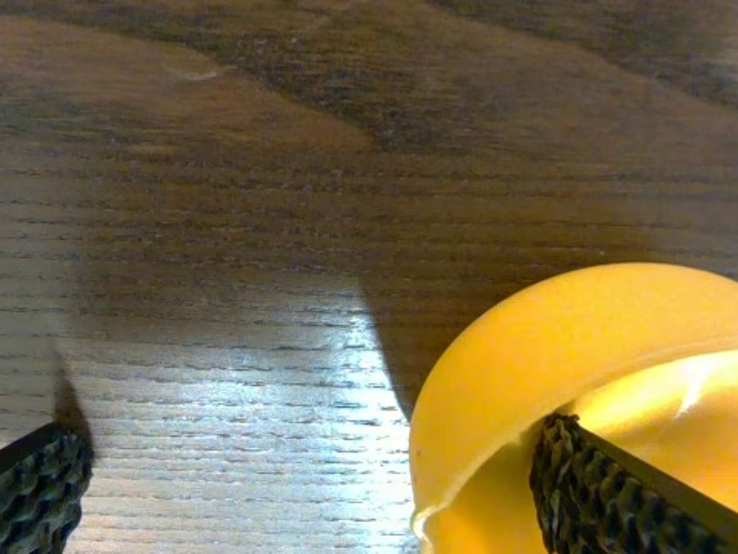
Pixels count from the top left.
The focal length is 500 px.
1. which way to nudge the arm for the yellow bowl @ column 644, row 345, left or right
Easy: right.
